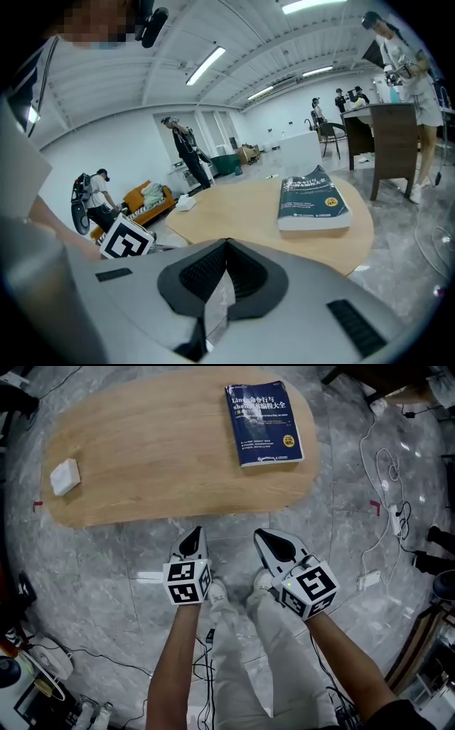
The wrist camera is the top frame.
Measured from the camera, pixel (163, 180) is 2.53 m away.
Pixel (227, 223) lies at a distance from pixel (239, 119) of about 5.80 m.
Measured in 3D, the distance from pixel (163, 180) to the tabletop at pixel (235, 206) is 2.64 m.
